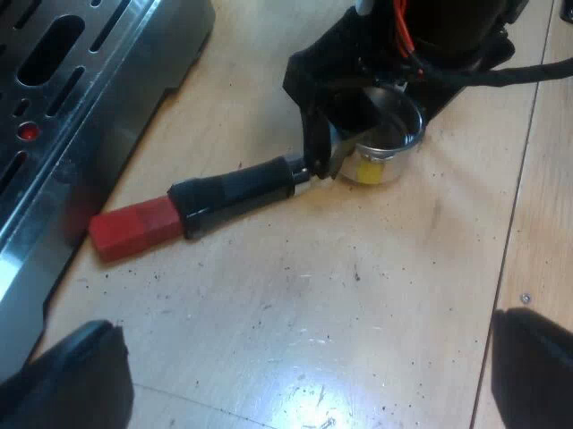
Q: Please report the distance between the lens and the tabletop located at (x=376, y=295).
(A) 67 cm
(B) 32 cm
A: B
Q: Tell me the distance between the holder located at (x=242, y=188) and the tabletop located at (x=376, y=295).
(A) 24 cm
(B) 15 cm
(C) 10 cm
(D) 6 cm
A: C
Q: Find the depth of the holder located at (x=242, y=188).
(A) 57 cm
(B) 31 cm
(C) 17 cm
A: B
Q: The spot at (x=95, y=189) — depth?
(A) 15 cm
(B) 21 cm
(C) 30 cm
(D) 11 cm
A: C
Q: Where along the depth axis is the espresso machine located at (x=81, y=98), counting from the camera?
(A) 17 cm
(B) 29 cm
A: B
Q: Of the spot at (x=366, y=147) and the spot at (x=285, y=150), which sits deeper in the scene?
(A) the spot at (x=366, y=147)
(B) the spot at (x=285, y=150)
A: B
Q: nearer the camera? the spot at (x=2, y=208) or the spot at (x=148, y=260)
(A) the spot at (x=148, y=260)
(B) the spot at (x=2, y=208)
A: B
Q: Tell me the distance from the viewpoint to the spot at (x=119, y=21).
(A) 109 cm
(B) 59 cm
(C) 32 cm
A: C
